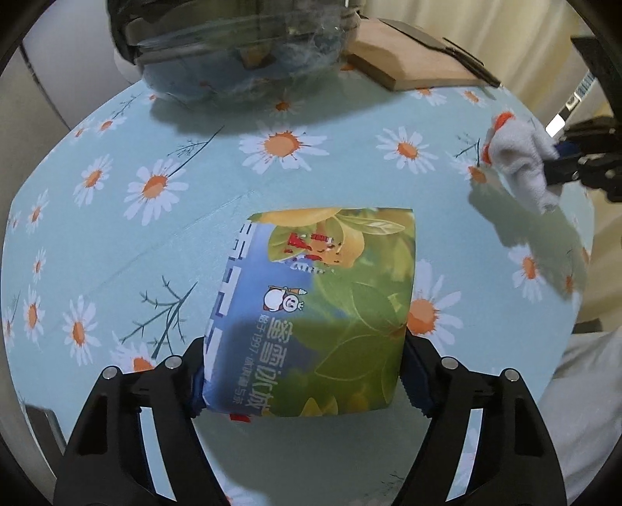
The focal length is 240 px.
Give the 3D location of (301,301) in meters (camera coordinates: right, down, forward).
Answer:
(-0.003, 0.018, 0.090)

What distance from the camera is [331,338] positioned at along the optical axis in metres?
0.083

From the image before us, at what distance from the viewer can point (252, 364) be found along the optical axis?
0.247 feet

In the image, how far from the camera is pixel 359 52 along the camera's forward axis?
213 mm

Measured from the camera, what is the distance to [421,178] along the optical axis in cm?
16.6

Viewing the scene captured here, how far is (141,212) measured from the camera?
14.4 centimetres

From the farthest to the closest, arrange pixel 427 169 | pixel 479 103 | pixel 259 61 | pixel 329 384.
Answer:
pixel 479 103 > pixel 427 169 > pixel 259 61 > pixel 329 384

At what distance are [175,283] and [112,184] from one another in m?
0.126

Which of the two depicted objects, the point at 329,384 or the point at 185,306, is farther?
the point at 185,306

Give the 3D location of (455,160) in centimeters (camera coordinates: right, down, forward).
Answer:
(13.3, -8.5, 17.8)

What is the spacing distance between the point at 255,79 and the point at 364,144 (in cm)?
10.1

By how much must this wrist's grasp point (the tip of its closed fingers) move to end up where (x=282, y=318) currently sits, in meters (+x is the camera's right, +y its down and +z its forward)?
(-0.010, -0.011, -0.045)

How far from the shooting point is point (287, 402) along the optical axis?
0.240ft

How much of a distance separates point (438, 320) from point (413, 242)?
5.9 cm

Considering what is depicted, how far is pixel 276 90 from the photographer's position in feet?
0.579

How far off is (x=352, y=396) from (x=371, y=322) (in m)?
0.030

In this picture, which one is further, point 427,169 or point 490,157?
point 427,169

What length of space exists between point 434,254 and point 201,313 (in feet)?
0.491

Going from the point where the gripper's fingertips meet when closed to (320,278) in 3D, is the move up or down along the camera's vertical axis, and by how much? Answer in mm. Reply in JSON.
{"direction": "up", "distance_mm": 25}

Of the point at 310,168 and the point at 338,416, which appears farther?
the point at 310,168

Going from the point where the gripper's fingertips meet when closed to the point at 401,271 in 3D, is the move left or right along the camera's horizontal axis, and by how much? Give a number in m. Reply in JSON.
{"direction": "right", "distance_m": 0.041}

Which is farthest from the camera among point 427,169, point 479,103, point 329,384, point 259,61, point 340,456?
point 479,103

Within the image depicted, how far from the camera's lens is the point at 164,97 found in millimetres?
160

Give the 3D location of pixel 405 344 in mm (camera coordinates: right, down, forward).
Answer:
(40, 38, 90)

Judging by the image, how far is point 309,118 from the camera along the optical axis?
18.1 centimetres

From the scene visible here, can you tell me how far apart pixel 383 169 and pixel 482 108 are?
0.802 ft

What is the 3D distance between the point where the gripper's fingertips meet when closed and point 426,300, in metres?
0.073
